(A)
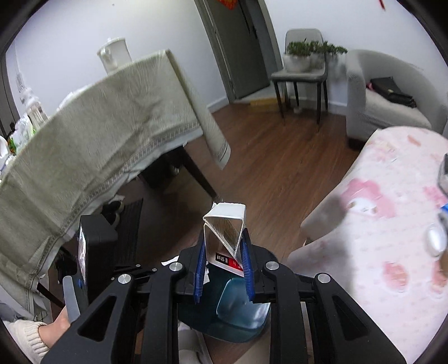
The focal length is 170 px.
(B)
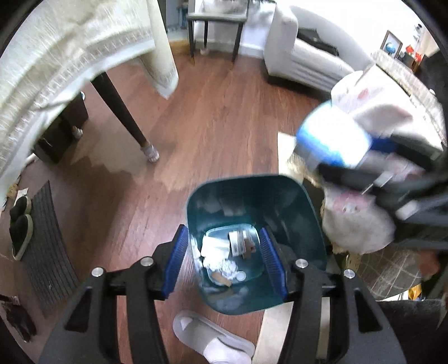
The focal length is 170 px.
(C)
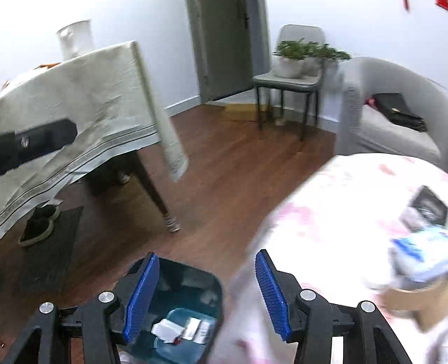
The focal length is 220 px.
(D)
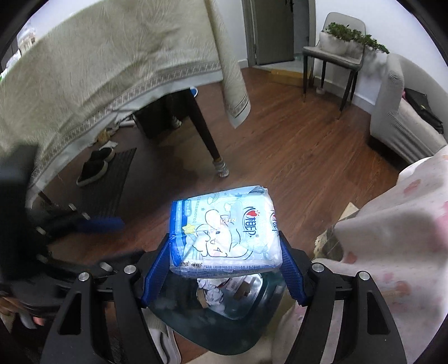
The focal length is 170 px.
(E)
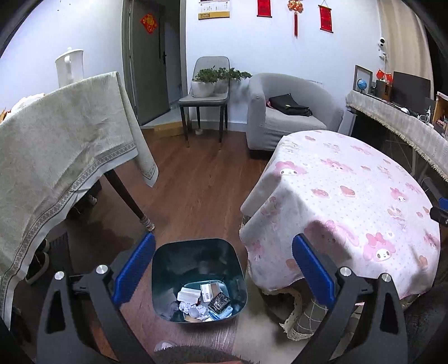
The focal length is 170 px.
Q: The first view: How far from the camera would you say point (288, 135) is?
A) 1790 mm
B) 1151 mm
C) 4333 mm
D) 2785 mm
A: B
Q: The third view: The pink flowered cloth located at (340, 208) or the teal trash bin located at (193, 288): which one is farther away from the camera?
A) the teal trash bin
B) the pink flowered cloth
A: A
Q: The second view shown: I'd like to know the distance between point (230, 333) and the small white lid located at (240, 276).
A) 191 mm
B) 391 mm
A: A
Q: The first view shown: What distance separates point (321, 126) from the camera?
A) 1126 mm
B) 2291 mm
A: A
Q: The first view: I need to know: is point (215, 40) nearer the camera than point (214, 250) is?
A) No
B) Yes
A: A
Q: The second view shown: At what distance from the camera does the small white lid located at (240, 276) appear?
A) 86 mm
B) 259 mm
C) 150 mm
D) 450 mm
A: D
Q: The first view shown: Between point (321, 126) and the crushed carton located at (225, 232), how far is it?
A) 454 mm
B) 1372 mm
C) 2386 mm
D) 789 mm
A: B
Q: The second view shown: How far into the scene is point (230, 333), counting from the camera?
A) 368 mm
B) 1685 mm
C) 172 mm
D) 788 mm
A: A
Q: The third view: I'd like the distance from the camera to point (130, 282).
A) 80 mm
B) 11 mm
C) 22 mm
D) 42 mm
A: A
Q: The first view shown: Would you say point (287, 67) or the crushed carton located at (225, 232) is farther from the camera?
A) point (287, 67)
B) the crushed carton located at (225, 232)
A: A
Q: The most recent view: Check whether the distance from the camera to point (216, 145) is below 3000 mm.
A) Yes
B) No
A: A
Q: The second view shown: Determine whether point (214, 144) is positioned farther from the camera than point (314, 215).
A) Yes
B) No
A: A
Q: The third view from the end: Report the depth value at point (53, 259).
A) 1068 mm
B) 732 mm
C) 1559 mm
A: B
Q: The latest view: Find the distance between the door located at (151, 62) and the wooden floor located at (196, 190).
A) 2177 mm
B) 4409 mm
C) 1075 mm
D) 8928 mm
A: A
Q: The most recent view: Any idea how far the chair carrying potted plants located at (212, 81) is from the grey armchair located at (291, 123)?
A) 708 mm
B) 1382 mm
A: A
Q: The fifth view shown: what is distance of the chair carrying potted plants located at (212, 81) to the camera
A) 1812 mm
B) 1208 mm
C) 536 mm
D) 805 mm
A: B
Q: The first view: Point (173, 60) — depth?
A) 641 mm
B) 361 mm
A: B
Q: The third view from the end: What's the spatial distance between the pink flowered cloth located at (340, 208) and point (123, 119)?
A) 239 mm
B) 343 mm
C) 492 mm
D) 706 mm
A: C
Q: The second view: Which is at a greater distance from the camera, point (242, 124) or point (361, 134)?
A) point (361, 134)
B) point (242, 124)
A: B
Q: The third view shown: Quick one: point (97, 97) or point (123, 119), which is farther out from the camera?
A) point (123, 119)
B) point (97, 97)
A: A
